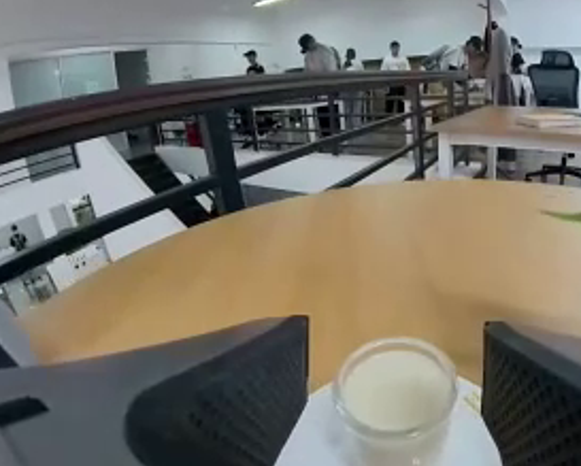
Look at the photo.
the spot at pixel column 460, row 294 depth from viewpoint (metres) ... 0.289
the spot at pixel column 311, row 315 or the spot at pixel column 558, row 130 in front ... spot at pixel column 311, row 315
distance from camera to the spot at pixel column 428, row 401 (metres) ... 0.127
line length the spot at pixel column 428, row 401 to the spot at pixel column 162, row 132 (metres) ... 7.573
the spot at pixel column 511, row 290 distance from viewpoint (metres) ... 0.272
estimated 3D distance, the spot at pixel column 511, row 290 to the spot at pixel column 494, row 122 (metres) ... 1.209
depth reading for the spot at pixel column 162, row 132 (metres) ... 6.834
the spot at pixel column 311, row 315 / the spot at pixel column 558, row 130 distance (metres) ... 1.112
